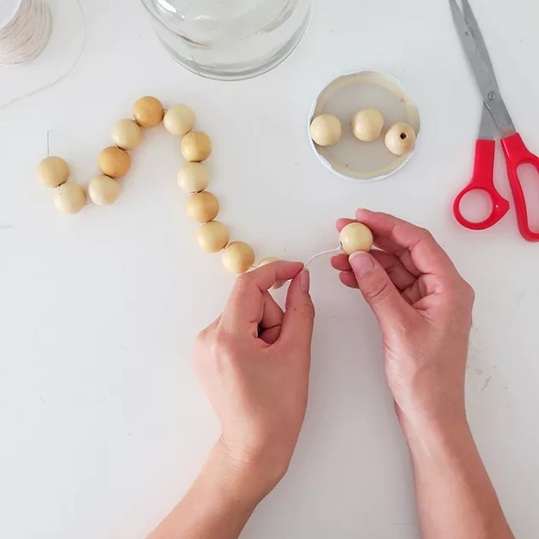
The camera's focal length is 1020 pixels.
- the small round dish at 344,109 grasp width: 3.6 inches
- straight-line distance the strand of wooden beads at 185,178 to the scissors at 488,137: 9.6 inches
